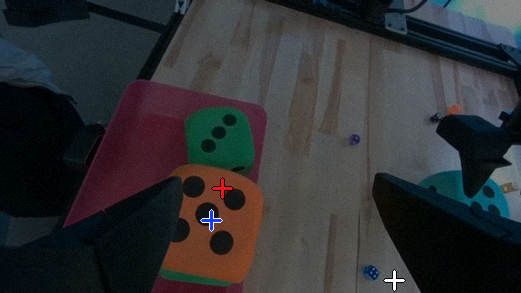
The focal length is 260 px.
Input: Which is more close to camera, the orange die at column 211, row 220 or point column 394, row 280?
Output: The orange die at column 211, row 220.
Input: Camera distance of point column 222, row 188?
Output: 20.6cm.
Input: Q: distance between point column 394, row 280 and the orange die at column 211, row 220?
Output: 30.3cm.
